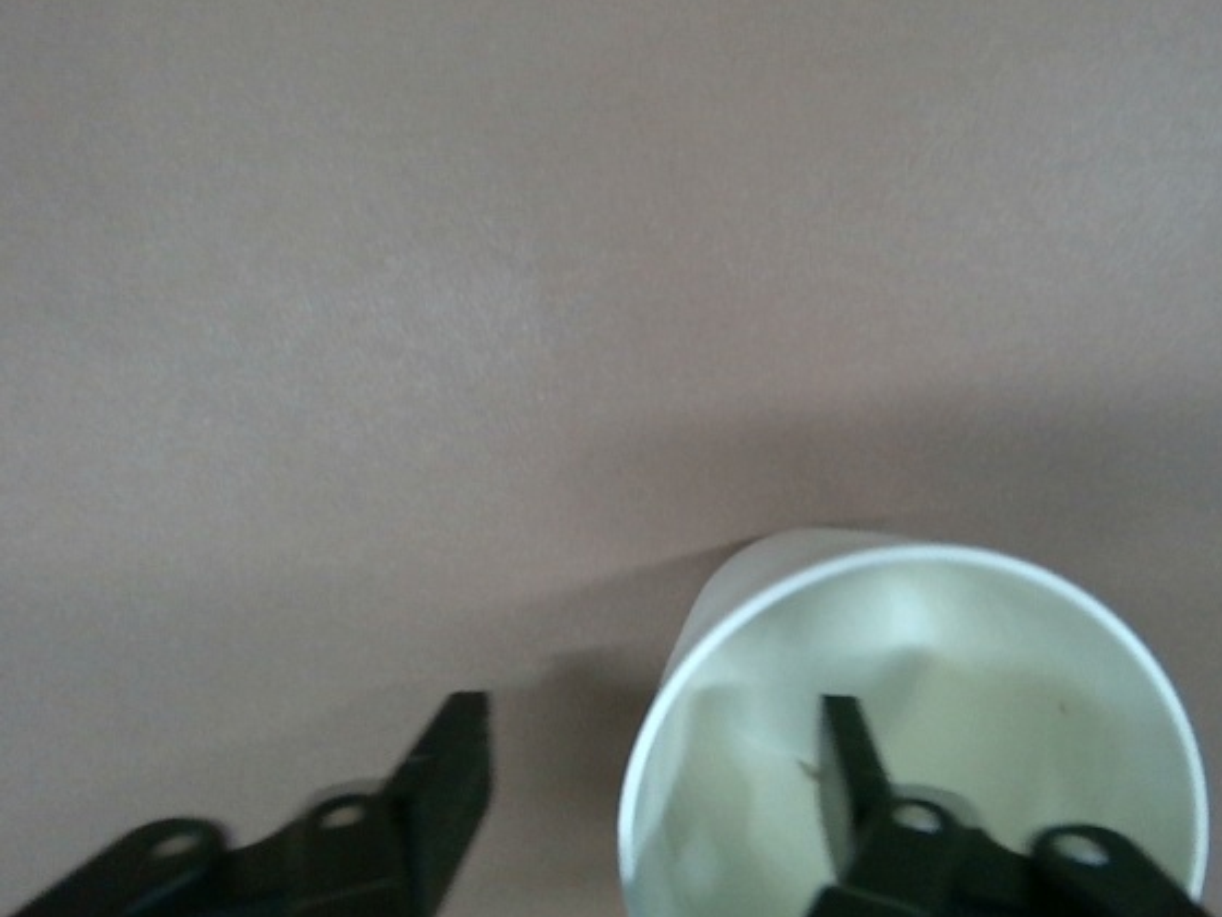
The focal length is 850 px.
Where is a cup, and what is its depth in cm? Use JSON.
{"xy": [1007, 691], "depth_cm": 16.5}
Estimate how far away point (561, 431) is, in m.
0.187
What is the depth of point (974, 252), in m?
0.188
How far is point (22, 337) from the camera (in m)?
0.182
